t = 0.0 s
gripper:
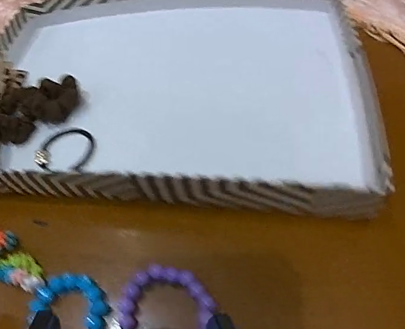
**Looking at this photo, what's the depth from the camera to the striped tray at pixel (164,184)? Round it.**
From where the picture was taken, the striped tray at pixel (164,184) is about 0.21 m away.

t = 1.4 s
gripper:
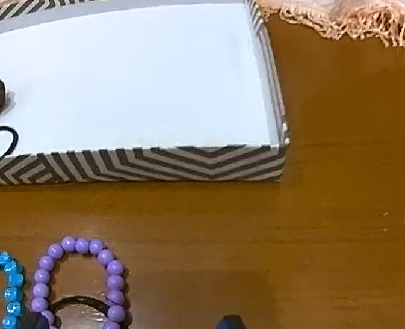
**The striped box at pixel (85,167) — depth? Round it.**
From the viewpoint of this photo, the striped box at pixel (85,167) is 0.22 m away.

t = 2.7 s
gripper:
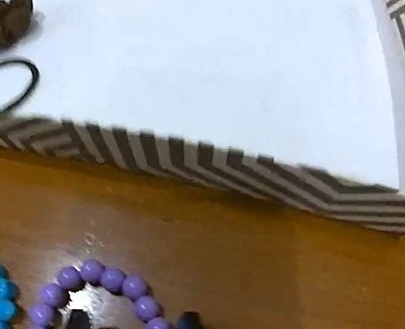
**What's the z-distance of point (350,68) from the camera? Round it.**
The picture puts point (350,68) at a depth of 0.19 m.

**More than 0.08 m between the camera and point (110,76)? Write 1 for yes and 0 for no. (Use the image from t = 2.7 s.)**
1

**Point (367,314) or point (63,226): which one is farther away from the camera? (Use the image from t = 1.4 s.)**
Between point (367,314) and point (63,226), the object deeper in the scene is point (63,226).

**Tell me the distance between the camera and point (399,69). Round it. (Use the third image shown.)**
Point (399,69) sits 0.18 m from the camera.

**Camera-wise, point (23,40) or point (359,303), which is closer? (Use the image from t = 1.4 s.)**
Weighing point (23,40) against point (359,303) for camera distance, the nearer is point (359,303).

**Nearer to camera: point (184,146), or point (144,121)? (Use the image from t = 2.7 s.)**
Comparing how far point (184,146) and point (144,121) are from the camera, the nearer is point (184,146).

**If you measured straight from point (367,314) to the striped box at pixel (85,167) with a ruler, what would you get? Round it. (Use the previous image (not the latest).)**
Measured point to point, point (367,314) and the striped box at pixel (85,167) are 0.19 m apart.

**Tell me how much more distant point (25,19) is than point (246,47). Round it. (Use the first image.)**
The difference in camera distance, point (25,19) minus point (246,47), is 0.05 m.

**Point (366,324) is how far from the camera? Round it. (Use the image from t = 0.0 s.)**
Measured from the camera, point (366,324) is 0.18 m away.

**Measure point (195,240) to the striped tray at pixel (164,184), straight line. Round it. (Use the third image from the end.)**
Point (195,240) and the striped tray at pixel (164,184) are 0.04 m apart.

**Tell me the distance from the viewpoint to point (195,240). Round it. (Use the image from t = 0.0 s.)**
Point (195,240) has a depth from the camera of 0.22 m.

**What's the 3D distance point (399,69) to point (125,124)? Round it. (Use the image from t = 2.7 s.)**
distance from point (399,69) to point (125,124) is roughly 0.15 m

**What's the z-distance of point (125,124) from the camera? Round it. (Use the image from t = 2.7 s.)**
Point (125,124) lies at roughly 0.17 m from the camera.

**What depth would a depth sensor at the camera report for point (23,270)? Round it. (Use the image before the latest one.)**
The depth of point (23,270) is 0.20 m.

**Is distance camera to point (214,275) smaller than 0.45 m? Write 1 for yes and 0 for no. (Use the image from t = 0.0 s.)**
1

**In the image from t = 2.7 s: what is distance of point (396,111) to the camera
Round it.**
The distance from the camera to point (396,111) is 0.18 m.

